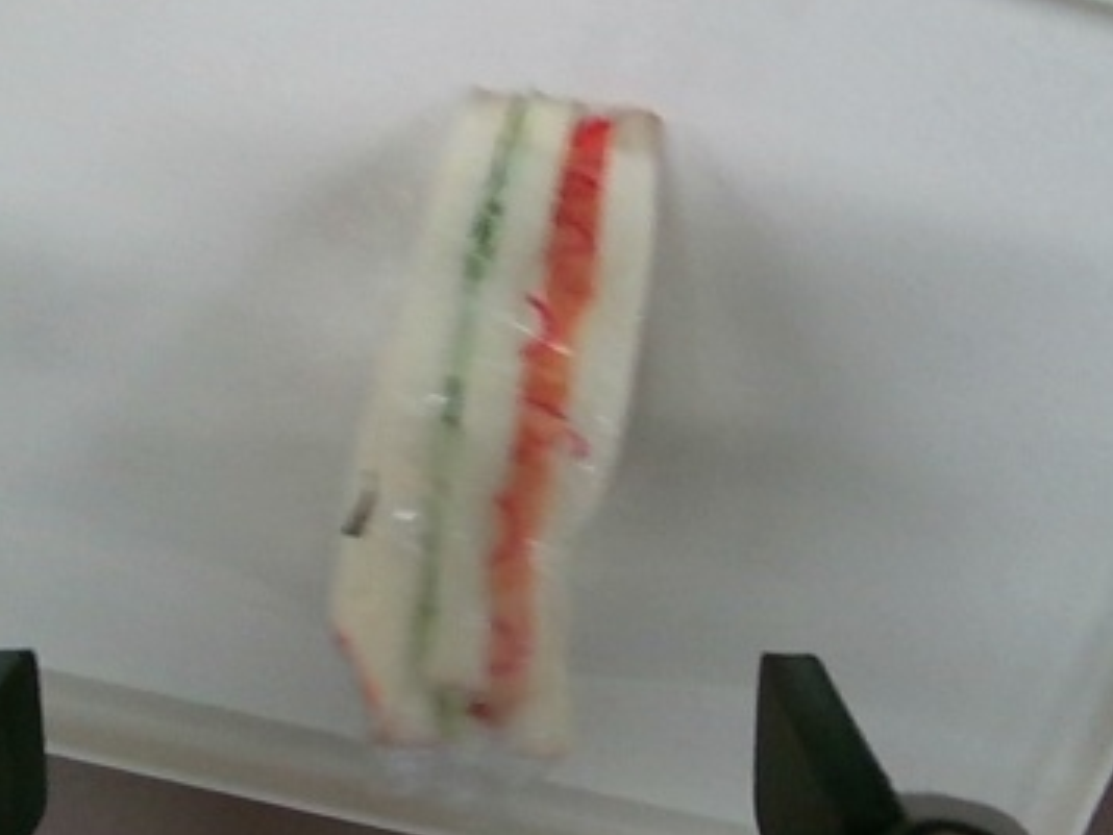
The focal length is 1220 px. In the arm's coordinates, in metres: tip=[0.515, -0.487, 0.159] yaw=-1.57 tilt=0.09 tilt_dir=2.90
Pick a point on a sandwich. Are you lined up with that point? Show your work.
Sandwich: at (508, 423)
Where the gripper would land: (449, 412)
Error right in the image ≈ 0.012 m
Error up in the image ≈ -0.002 m
Image right, in the arm's axes = (cos(yaw), sin(yaw)) = (cos(-1.57), sin(-1.57)) = (0.001, -1.000)
Image up, in the arm's axes = (-sin(yaw), cos(yaw)) = (1.000, 0.001)
Move = error right × image right + error up × image up = 0.012 × (0.001, -1.000) + (-0.002) × (1.000, 0.001) = (-0.002, -0.012) m
Goal = tip + move = (0.515, -0.487) + (-0.002, -0.012) = (0.513, -0.499) m
Distance to move = √((-0.002)² + (-0.012)²) = 0.012 m
Lined up (within 0.02 m)? 0.012 < 0.02, so yes
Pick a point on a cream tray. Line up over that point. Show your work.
Cream tray: at (57, 79)
Where the gripper would land: (449, 412)
Error right in the image ≈ -0.098 m
Error up in the image ≈ 0.066 m
Image right, in the arm's axes = (cos(yaw), sin(yaw)) = (cos(-1.57), sin(-1.57)) = (0.001, -1.000)
Image up, in the arm's axes = (-sin(yaw), cos(yaw)) = (1.000, 0.001)
Move = error right × image right + error up × image up = -0.098 × (0.001, -1.000) + 0.066 × (1.000, 0.001) = (0.066, 0.098) m
Goal = tip + move = (0.515, -0.487) + (0.066, 0.098) = (0.581, -0.389) m
Distance to move = √(0.066² + 0.098²) = 0.118 m
Lined up before moving (within 0.02 m)? 0.118 ≥ 0.02, so no
